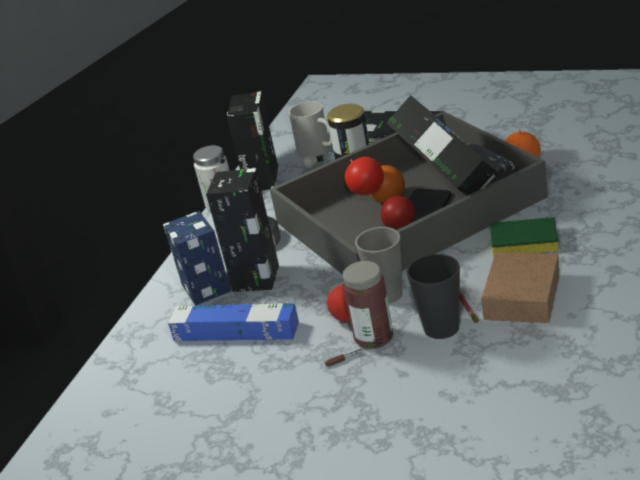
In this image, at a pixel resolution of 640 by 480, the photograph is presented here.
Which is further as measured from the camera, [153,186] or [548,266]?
[153,186]

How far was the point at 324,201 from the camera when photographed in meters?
2.020

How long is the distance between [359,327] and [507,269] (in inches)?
10.17

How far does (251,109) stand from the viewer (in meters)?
2.028

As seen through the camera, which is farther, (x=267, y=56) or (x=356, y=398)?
(x=267, y=56)

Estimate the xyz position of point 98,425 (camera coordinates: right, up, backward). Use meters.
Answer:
(-0.333, -0.279, -1.591)

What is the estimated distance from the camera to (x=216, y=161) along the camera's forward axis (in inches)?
79.09

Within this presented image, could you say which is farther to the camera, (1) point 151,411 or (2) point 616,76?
(2) point 616,76

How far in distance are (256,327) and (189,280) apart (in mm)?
171

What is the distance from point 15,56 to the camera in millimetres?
5060

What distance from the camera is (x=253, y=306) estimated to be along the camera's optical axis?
1.712 m

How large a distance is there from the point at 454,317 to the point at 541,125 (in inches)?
26.67

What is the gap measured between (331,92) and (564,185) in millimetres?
706

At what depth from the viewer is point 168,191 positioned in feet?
13.692

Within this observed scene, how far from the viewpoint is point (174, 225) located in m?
1.797

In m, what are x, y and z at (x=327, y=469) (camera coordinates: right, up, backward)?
(0.010, -0.310, -1.429)

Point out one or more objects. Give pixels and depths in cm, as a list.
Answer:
- can [347,129]: 207.3 cm

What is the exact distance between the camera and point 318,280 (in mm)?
1810
